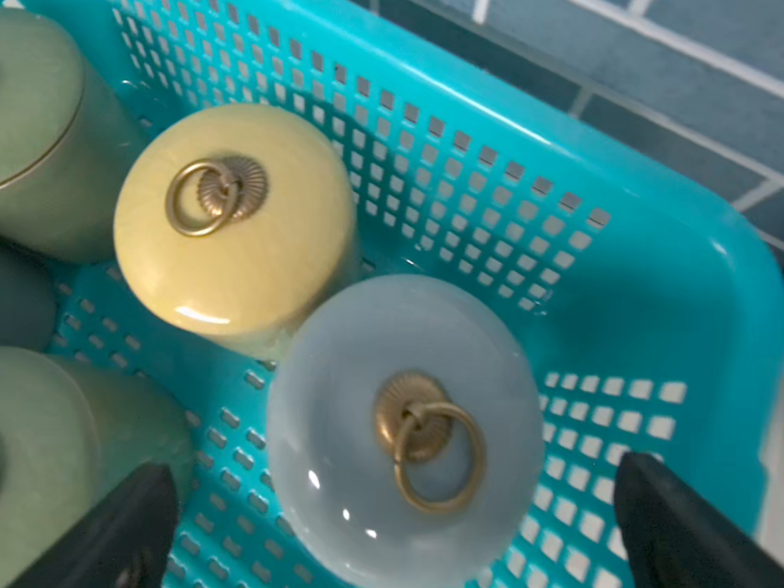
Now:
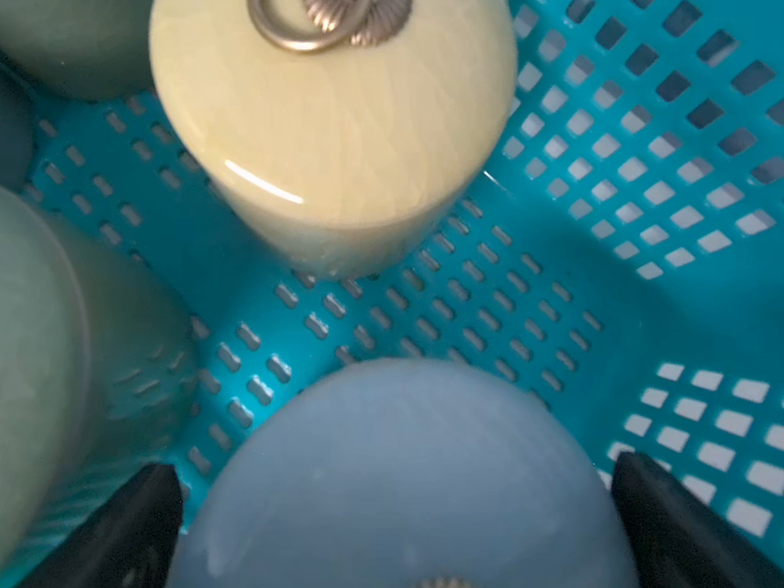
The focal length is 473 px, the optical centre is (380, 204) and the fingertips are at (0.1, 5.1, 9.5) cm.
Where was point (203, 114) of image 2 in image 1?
[150, 284]
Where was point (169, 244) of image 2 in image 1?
[164, 358]
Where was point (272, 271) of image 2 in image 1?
[240, 364]
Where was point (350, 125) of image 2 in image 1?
[238, 272]
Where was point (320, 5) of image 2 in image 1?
[210, 201]
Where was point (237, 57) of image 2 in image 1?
[164, 246]
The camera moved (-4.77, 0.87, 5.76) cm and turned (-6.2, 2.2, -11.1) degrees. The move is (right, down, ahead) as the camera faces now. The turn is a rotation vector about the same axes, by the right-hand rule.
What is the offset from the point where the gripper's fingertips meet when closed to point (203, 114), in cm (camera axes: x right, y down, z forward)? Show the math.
In image 1: (150, 284)
Lens distortion: small
Without the rotation = (150, 284) rotated by (6.2, -2.2, 11.1) degrees = (123, 186)
Disparity in x = 123 − 203 = -80 px
Pixels from centre = 123 − 380 = -257 px
Depth = (focal length × move right − pixels from centre × move ahead) ÷ disparity = (473 × (-4.77) − (-257) × 5.76) ÷ (-80) = (-2256.21 − (-1480.32)) ÷ (-80) = -775.89 ÷ (-80) = 9.7 cm
Right of the camera ≈ -3.7 cm
Down from the camera ≈ -1.7 cm
From the fingertips = (right, down, depth) − fingertips = (-3.7, -1.7, 9.7) − (0.1, 5.1, 9.5) = (-3.8, -6.8, 0.2) cm
Is that point where the fingertips would close? no
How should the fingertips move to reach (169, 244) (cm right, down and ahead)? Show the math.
In image 1: (164, 358)
Lens distortion: small
Without the rotation = (164, 358) rotated by (6.2, -2.2, 11.1) degrees = (126, 260)
Disparity in x = 126 − 169 = -43 px
Pixels from centre = 126 − 380 = -254 px
Depth = (focal length × move right − pixels from centre × move ahead) ÷ disparity = (473 × (-4.77) − (-254) × 5.76) ÷ (-43) = (-2256.21 − (-1463.04)) ÷ (-43) = -793.17 ÷ (-43) = 18.4 cm
Right of the camera ≈ -8.2 cm
Down from the camera ≈ 1.4 cm
From the fingertips = (right, down, depth) − fingertips = (-8.2, 1.4, 18.4) − (0.1, 5.1, 9.5) = (-8.3, -3.7, 8.9) cm
Is that point where the fingertips would close? no
